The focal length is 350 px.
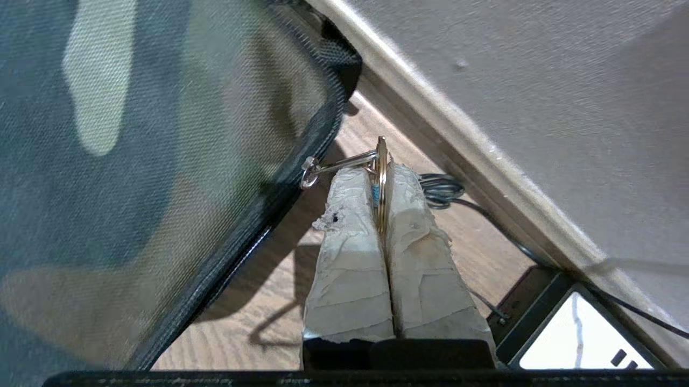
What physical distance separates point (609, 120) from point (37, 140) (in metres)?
0.23

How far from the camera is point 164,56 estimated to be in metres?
0.12

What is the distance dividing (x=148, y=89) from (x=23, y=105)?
3.6 centimetres

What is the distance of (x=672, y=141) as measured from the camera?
142mm

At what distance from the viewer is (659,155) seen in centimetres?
15.3

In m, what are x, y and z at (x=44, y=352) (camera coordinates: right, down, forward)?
(-0.102, 0.054, 0.117)

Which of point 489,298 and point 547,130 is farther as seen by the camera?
point 489,298

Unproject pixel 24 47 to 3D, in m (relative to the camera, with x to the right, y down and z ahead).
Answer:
(-0.100, -0.046, 0.107)

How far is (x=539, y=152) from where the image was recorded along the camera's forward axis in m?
0.22

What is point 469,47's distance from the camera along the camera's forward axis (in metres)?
0.18

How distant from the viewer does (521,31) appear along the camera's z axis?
0.15 metres

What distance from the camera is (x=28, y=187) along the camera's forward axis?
4.34 inches

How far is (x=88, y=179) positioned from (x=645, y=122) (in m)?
0.22

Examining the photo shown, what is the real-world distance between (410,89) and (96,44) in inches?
7.60

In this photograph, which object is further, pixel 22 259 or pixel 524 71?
pixel 524 71

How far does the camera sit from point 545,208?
257mm

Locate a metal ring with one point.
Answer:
[382,183]

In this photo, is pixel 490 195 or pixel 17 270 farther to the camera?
pixel 490 195

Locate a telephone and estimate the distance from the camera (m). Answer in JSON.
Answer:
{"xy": [581, 334], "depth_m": 0.279}
